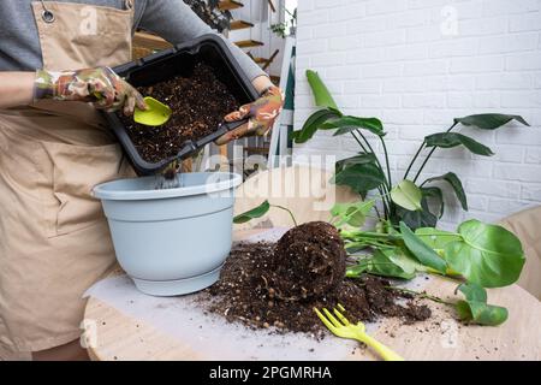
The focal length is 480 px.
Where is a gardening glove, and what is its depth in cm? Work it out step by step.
Location: (89, 89)
Endpoints: (34, 81), (142, 98)
Span in the image = √((142 - 34)² + (98 - 81)²) = 109 px
Physical span ≈ 18.9 cm
Distance from the camera = focal length · physical span / span in the image = 480 · 18.9 / 109 = 83.2 cm
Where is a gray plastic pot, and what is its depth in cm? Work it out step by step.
Location: (171, 230)
Endpoints: (111, 232), (232, 226)
Span in the image = √((232 - 111)² + (232 - 226)²) = 121 px
Physical span ≈ 20.7 cm
Distance from the camera = focal length · physical span / span in the image = 480 · 20.7 / 121 = 82.1 cm
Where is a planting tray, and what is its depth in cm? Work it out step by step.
Location: (185, 69)
Endpoints: (122, 144), (227, 48)
Span in the image = √((227 - 122)² + (144 - 48)²) = 142 px
Physical span ≈ 29.2 cm
Distance from the camera = focal length · physical span / span in the image = 480 · 29.2 / 142 = 98.7 cm
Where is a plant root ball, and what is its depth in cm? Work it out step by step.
Location: (308, 261)
Endpoints: (280, 297), (334, 227)
Span in the image = √((334 - 280)² + (297 - 227)²) = 88 px
Physical span ≈ 15.1 cm
Distance from the camera = focal length · physical span / span in the image = 480 · 15.1 / 88 = 82.4 cm
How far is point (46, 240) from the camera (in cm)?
96.9
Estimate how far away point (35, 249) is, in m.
0.966
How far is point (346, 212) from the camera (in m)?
1.077
